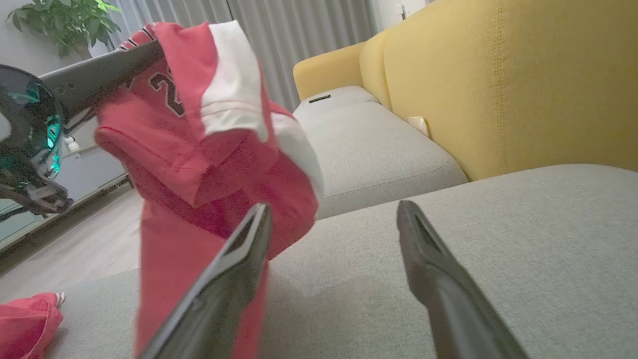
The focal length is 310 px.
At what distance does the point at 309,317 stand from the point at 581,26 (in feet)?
1.908

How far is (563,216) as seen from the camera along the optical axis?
310 millimetres

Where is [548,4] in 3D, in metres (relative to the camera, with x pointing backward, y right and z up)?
(-0.456, 0.350, 0.267)

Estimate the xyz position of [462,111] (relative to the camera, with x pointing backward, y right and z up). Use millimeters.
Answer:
(-632, 296, 141)

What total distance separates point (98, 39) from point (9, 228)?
1.917 m

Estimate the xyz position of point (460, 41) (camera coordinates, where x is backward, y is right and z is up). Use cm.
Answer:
(-58.1, 26.9, 26.1)

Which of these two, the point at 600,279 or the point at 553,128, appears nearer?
the point at 600,279

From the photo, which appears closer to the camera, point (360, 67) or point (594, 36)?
point (594, 36)

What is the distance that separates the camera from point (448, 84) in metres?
0.683

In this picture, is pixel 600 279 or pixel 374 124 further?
pixel 374 124

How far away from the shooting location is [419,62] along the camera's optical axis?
88.3 centimetres

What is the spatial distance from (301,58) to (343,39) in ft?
1.717

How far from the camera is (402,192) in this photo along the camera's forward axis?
623mm

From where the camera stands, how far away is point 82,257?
1.668m

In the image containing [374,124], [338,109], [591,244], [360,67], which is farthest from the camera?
[360,67]

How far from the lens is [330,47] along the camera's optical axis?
3555 millimetres

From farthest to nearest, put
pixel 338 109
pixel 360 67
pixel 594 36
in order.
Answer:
pixel 360 67 > pixel 338 109 > pixel 594 36

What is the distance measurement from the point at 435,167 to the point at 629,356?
494mm

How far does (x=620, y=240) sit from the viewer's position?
10.21 inches

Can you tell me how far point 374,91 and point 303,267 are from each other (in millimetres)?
1815

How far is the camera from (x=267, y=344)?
0.257 meters

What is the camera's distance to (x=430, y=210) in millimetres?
400

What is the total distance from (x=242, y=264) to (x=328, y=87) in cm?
289.7
